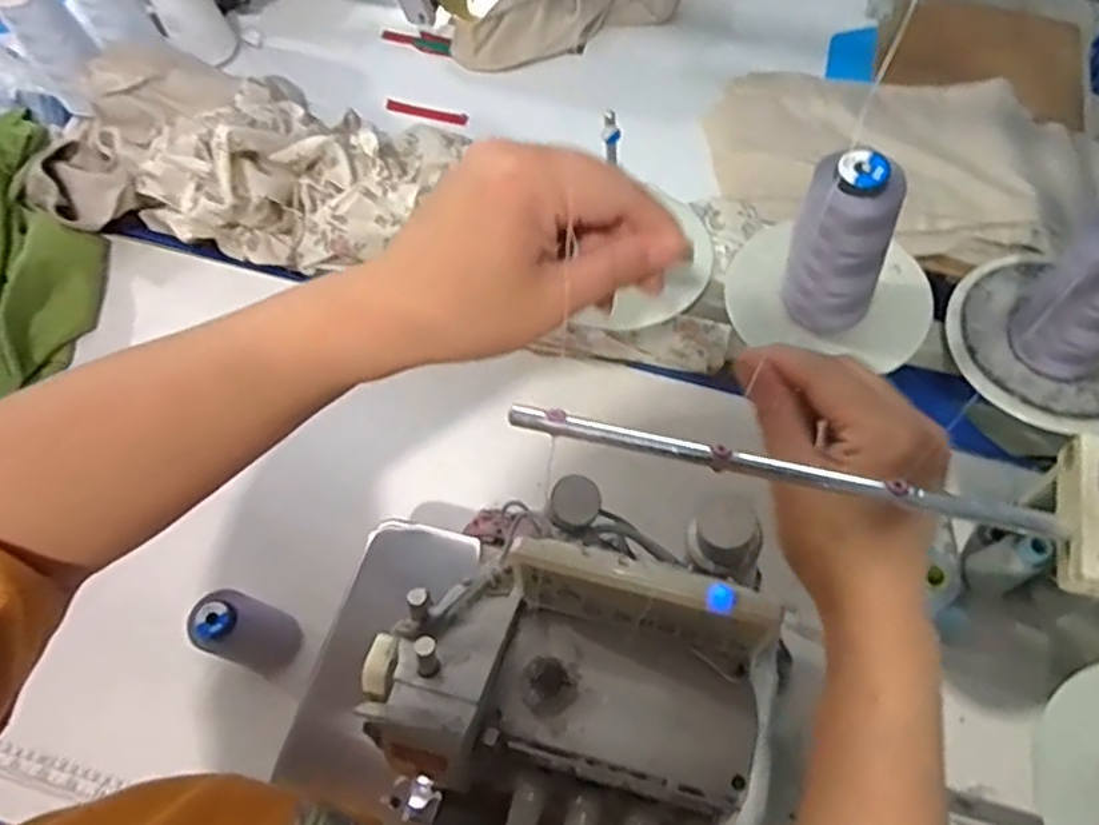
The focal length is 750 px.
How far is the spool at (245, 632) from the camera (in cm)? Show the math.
Endpoints: (192, 609), (298, 652)
Physical size ≈ 9.2 cm
Apparent size = √((298 − 192)² + (652 − 609)²) = 114 px
Distance from the camera = focal length × physical size ÷ apparent size = 750 × 9.2 ÷ 114 = 60.5 cm
